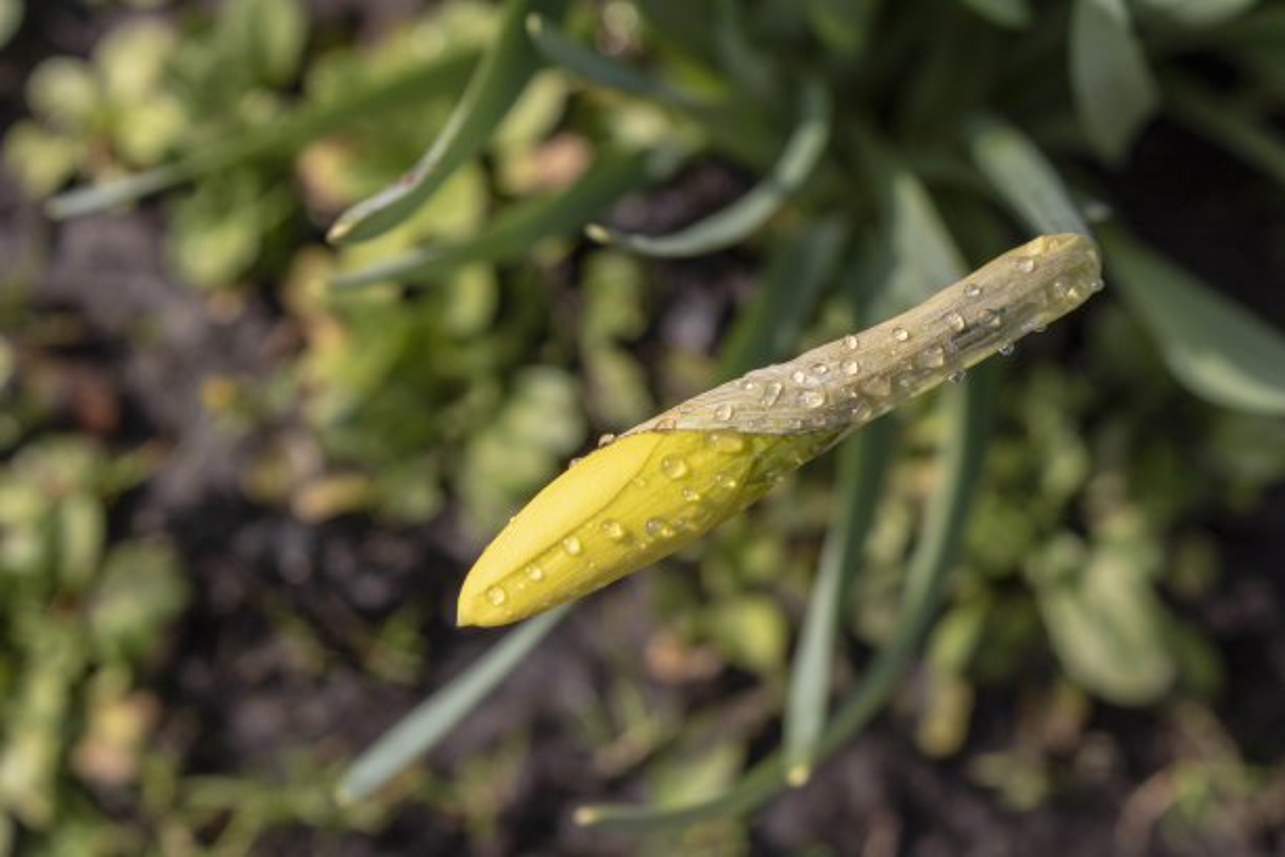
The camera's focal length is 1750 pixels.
Prompt: How much jaw opening does the yellow petal require, in centimeters? Roughly is fine. Answer in a sentence.
Response: That'd be about 1 cm.

Prompt: I'd like to know the width of the flower sheath. I need it in centimeters. Roughly is fine. Answer in a sentence.
Response: My estimate is 1 cm.

Prompt: Which measures more along its longest side: the flower sheath or the yellow petal? Tell me briefly.
Response: The flower sheath.

Prompt: I'd like the distance from the camera to the yellow petal. I need it in centimeters. Roughly is fine. Tell me briefly.
Response: Close to 17 cm.

